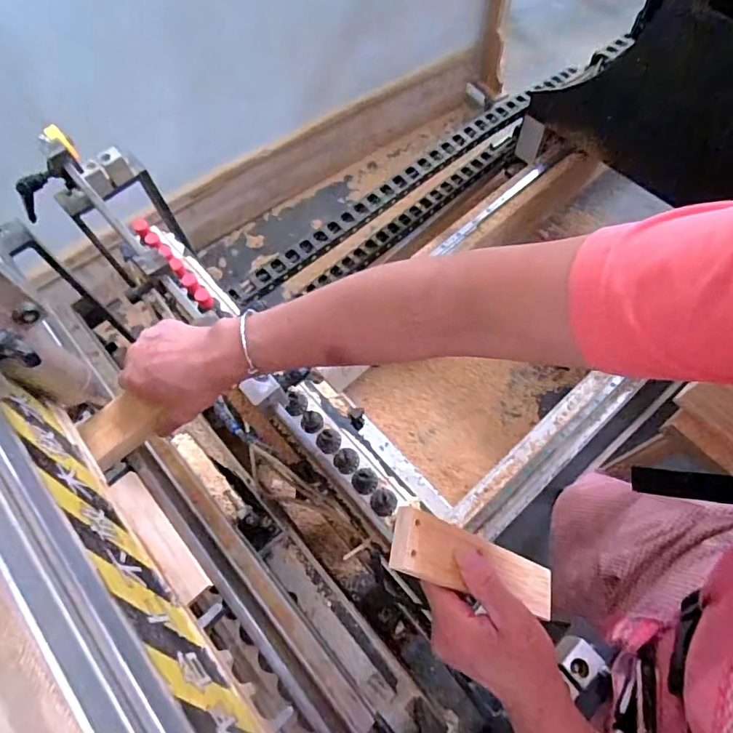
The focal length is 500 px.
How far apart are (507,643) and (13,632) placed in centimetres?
29.2

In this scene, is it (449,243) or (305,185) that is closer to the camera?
(449,243)

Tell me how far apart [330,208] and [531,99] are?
727 millimetres

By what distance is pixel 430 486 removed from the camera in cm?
131.4

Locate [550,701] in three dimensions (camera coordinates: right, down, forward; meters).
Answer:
(0.124, 0.226, 0.336)

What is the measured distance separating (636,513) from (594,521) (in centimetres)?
11.0

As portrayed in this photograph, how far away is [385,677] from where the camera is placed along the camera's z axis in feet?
2.531

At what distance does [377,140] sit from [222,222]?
0.611m

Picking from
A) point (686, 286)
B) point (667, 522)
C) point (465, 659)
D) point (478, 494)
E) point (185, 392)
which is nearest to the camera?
point (686, 286)

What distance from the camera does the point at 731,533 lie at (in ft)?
1.522

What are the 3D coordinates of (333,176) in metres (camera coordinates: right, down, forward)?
(-0.117, -0.670, 1.755)

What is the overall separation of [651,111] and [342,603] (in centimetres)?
131.9

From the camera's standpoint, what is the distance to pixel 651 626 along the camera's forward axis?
1.429 feet

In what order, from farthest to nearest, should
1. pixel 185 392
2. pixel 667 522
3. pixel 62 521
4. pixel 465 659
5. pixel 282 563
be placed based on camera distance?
pixel 282 563
pixel 667 522
pixel 185 392
pixel 465 659
pixel 62 521

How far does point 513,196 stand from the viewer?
4.643 feet

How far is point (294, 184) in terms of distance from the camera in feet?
5.553

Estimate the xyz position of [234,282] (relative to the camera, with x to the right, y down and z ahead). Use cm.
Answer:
(-44.1, -28.1, 166.5)

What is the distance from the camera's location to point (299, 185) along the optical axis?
1707mm

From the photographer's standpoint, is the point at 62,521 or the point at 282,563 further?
the point at 282,563

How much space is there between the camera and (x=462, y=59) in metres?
1.756

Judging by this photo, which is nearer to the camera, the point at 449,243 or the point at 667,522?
the point at 667,522

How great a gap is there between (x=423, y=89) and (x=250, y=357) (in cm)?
161.1

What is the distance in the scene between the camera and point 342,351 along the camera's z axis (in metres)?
0.379
